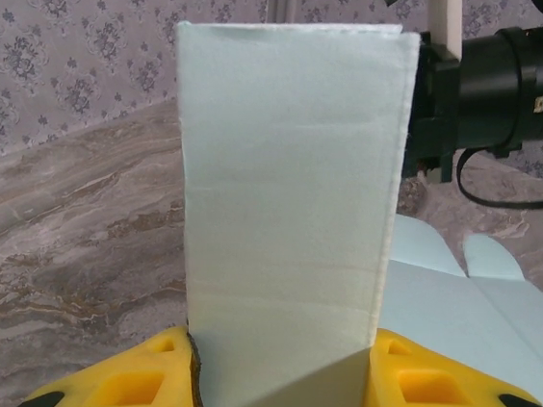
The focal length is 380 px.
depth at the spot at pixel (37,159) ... 46.9 cm
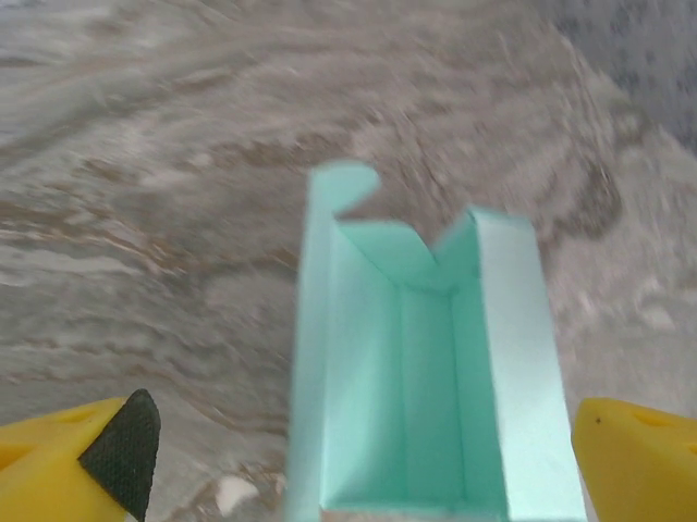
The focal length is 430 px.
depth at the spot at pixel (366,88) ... 41.2 cm
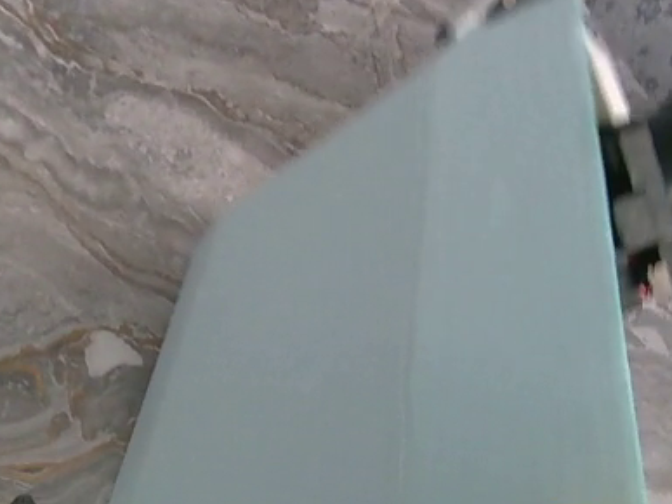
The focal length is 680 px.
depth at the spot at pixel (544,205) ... 15.8 cm
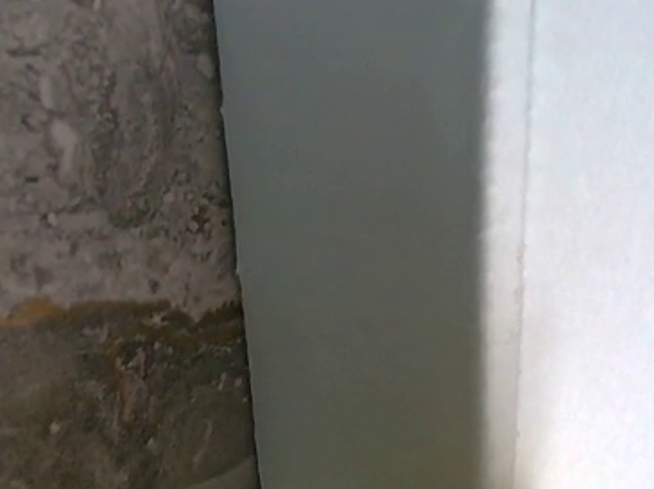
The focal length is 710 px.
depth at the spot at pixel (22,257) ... 7.5 cm
